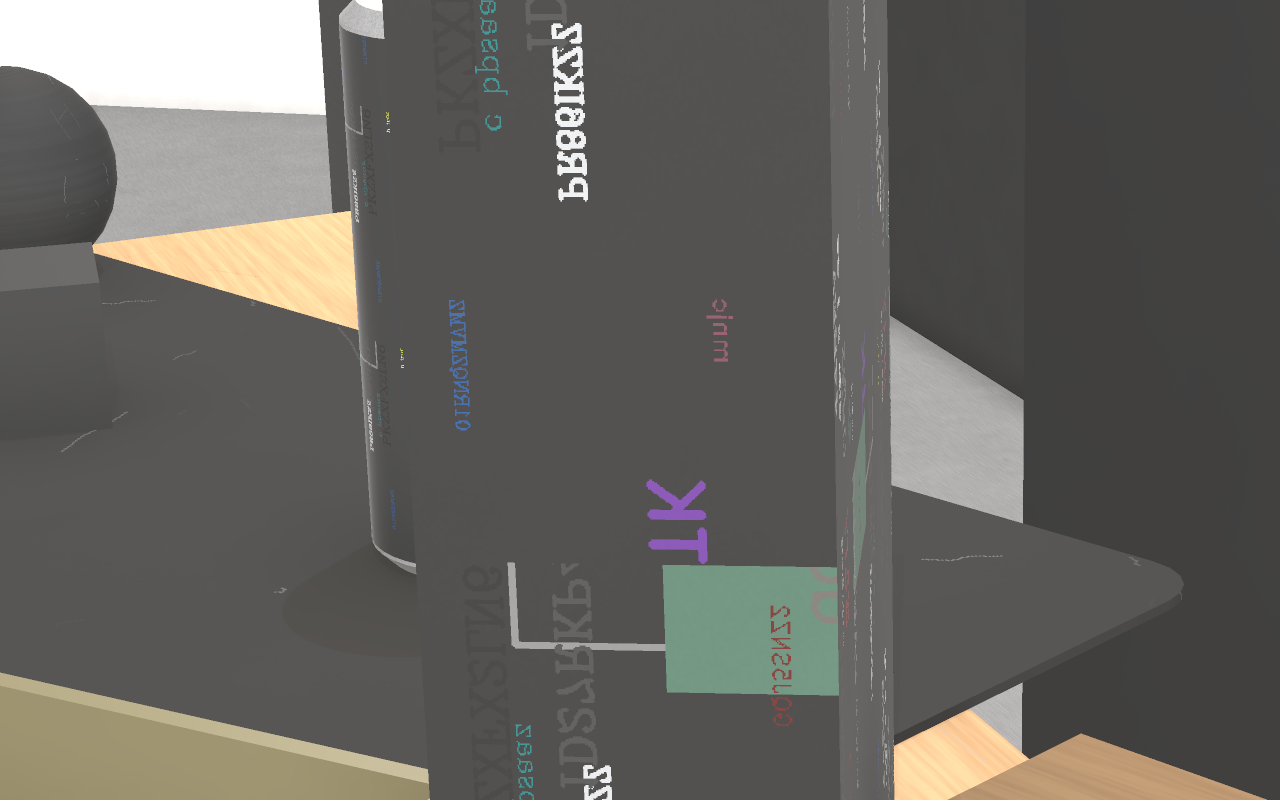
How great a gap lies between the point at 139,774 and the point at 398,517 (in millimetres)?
188

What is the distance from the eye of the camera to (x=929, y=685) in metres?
0.69

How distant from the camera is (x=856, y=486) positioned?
0.49 m

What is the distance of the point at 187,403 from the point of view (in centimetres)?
88.9

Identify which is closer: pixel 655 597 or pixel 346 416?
pixel 655 597

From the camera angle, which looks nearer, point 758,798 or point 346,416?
point 758,798

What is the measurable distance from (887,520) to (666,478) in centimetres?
14.3

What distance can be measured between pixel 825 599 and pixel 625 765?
38 millimetres

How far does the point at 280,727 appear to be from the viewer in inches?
26.95

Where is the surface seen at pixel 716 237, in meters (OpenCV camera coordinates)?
(0.010, -0.022, 0.432)

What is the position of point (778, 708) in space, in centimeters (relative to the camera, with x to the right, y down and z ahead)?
(1.9, 4.3, 45.3)

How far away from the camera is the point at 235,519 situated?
80.3 centimetres

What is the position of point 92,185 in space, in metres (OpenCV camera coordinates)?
(-0.165, -0.064, 0.980)

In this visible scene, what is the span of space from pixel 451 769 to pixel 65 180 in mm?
542

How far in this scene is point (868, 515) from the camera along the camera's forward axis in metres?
0.52

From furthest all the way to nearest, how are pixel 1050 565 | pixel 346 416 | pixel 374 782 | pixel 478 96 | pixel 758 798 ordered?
pixel 346 416 > pixel 1050 565 > pixel 374 782 > pixel 758 798 > pixel 478 96

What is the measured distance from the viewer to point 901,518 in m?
0.79

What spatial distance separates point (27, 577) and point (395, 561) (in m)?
0.09

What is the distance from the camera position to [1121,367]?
1132mm

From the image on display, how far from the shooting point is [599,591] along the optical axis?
45.1 cm

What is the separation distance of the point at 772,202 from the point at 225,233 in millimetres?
648

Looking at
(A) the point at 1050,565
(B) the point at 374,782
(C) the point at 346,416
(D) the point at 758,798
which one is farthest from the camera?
(C) the point at 346,416

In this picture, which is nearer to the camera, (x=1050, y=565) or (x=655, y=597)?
(x=655, y=597)
